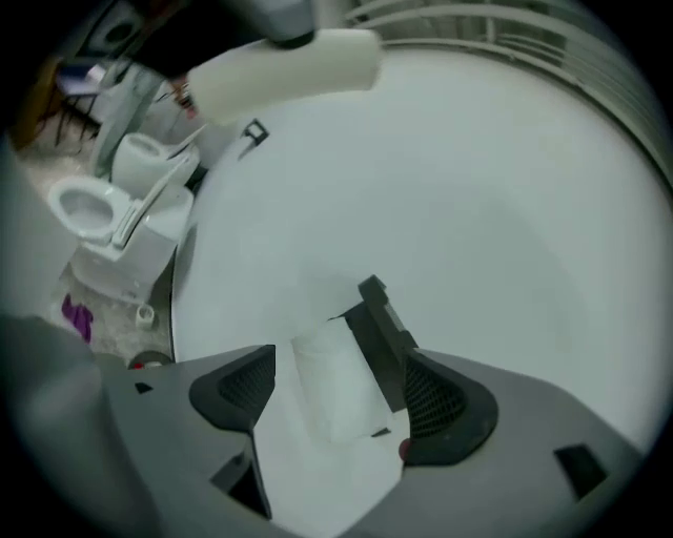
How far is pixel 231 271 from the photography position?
1.207 feet

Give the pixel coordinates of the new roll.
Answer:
[338,384]

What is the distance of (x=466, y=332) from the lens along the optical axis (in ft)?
0.529

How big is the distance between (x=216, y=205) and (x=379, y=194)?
0.724 meters

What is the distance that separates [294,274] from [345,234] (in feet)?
0.376

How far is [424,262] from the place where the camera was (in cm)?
20.8

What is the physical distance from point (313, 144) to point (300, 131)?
0.186 m

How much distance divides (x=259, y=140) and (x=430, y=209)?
3.109 feet

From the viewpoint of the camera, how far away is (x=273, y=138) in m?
0.606

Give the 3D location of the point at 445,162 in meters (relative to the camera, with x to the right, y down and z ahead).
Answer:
(0.206, -0.202, 0.235)

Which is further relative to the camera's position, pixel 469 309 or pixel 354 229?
pixel 354 229

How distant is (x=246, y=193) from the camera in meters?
0.478

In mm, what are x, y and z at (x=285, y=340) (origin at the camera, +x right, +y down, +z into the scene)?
(-88, 124, 250)

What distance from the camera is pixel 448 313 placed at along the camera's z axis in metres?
0.178

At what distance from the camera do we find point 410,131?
0.289m

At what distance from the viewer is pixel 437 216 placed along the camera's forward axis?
21.7 cm

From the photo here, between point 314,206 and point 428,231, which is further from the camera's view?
point 314,206

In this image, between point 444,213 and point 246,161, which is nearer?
point 444,213
